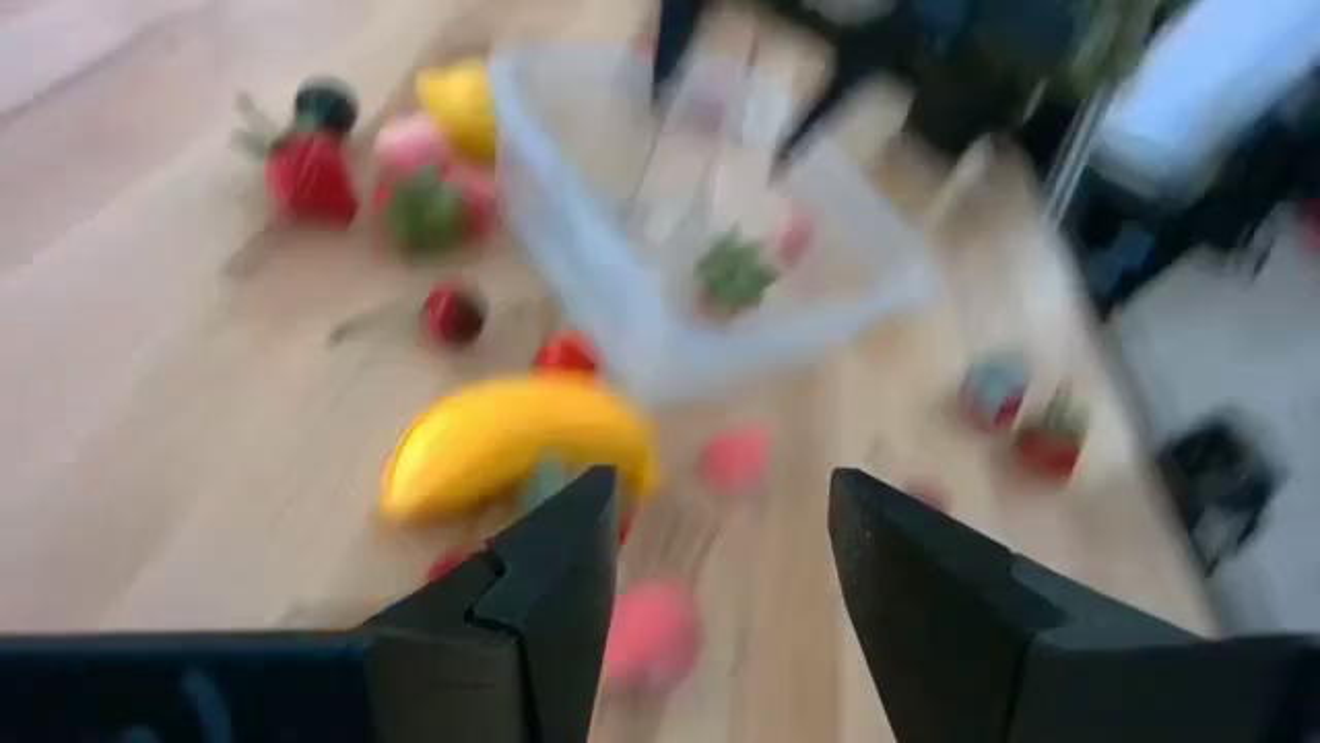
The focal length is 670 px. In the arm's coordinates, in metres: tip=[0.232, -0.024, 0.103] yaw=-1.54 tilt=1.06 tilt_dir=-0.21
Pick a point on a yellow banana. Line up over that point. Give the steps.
Yellow banana: at (516, 420)
Going straight down, the gripper lands at: (559, 662)
Error right in the image ≈ -0.025 m
Error up in the image ≈ 0.066 m
Image right, in the arm's axes = (cos(yaw), sin(yaw)) = (cos(-1.54), sin(-1.54)) = (0.031, -1.000)
Image up, in the arm's axes = (-sin(yaw), cos(yaw)) = (1.000, 0.031)
Move = error right × image right + error up × image up = -0.025 × (0.031, -1.000) + 0.066 × (1.000, 0.031) = (0.065, 0.027) m
Goal = tip + move = (0.232, -0.024) + (0.065, 0.027) = (0.297, 0.003) m
Distance to move = √(0.065² + 0.027²) = 0.070 m
Lined up already (within 0.02 m)? 0.070 ≥ 0.02, so no
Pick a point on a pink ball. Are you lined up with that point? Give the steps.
Pink ball: at (652, 642)
Going straight down, the gripper lands at: (559, 662)
Error right in the image ≈ 0.027 m
Error up in the image ≈ 0.008 m
Image right, in the arm's axes = (cos(yaw), sin(yaw)) = (cos(-1.54), sin(-1.54)) = (0.031, -1.000)
Image up, in the arm's axes = (-sin(yaw), cos(yaw)) = (1.000, 0.031)
Move = error right × image right + error up × image up = 0.027 × (0.031, -1.000) + 0.008 × (1.000, 0.031) = (0.009, -0.027) m
Goal = tip + move = (0.232, -0.024) + (0.009, -0.027) = (0.241, -0.051) m
Distance to move = √(0.009² + (-0.027)²) = 0.028 m
Lined up (within 0.02 m)? 0.028 ≥ 0.02, so no
